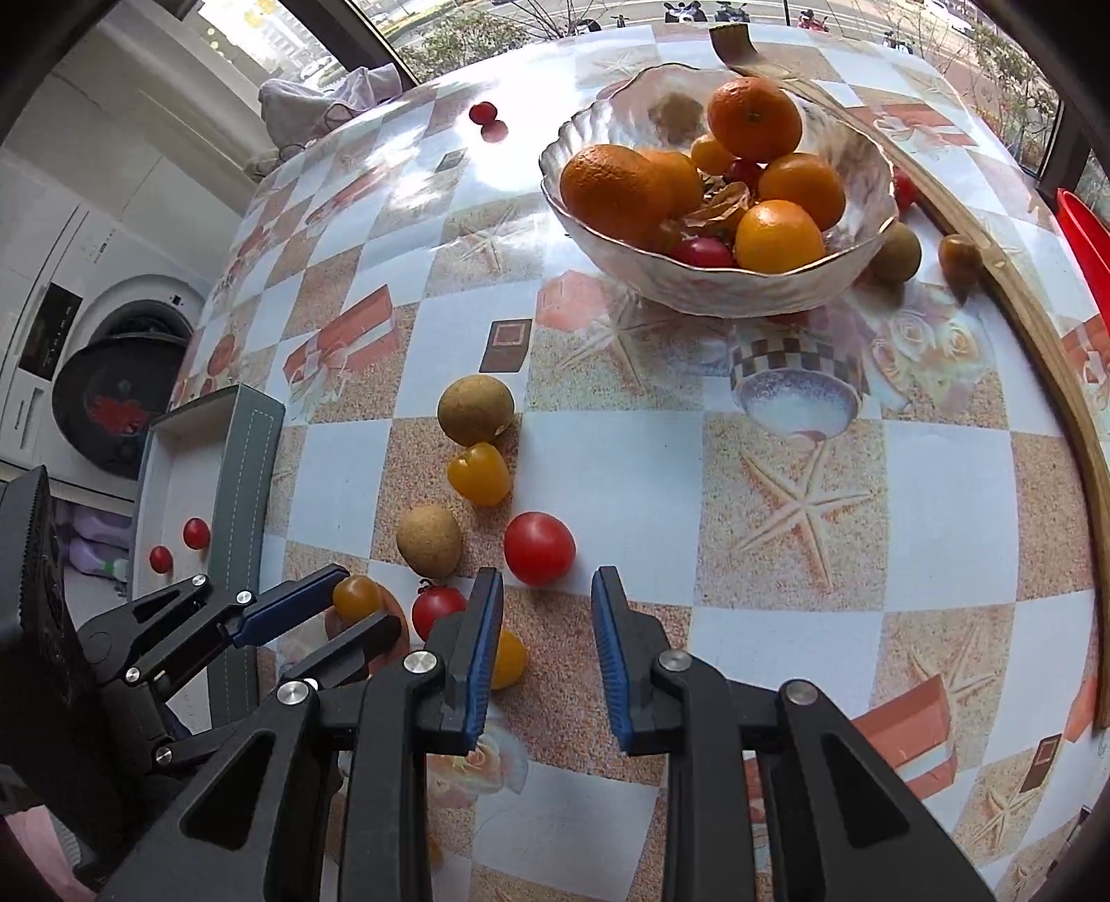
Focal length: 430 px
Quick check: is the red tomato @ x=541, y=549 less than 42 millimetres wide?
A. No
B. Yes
B

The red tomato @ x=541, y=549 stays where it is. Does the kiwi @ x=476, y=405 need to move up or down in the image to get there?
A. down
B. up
A

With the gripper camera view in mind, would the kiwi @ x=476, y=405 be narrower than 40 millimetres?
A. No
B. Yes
B

